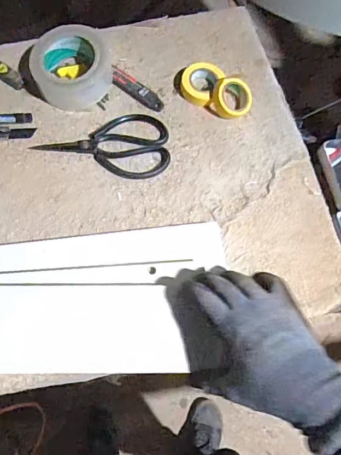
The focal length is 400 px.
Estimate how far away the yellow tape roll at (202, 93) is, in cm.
59.1
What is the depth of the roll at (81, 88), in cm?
58.7
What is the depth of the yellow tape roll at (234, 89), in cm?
57.9
